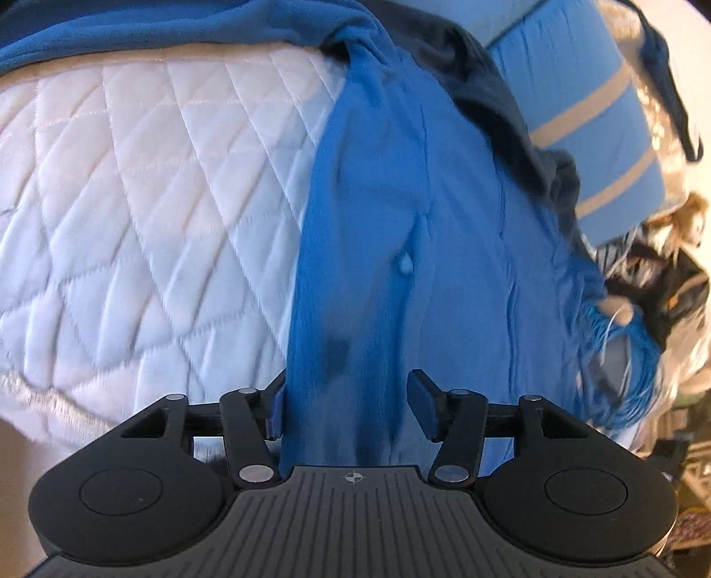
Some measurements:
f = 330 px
Q: What distance separates the white quilted bed @ 147,200 from the light blue striped pillow @ 577,111, in meters?
A: Best guess: 0.647 metres.
Q: i need the depth for the blue fleece jacket @ 400,213
Report lengths in meters.
A: About 0.217 metres from the camera.
Q: Depth reading at the light blue striped pillow @ 577,111, in meters?
A: I'd estimate 0.419 metres.
Q: How much distance separates the camera from the white quilted bed @ 147,200, in meters?
A: About 0.130 metres.
Q: Distance from camera: which is greater, the point at 385,194 or the point at 300,421?
A: The point at 385,194, it's more distant.
Q: The point at 325,174 or the point at 591,365: which one is nearer the camera?
A: Going with the point at 325,174.
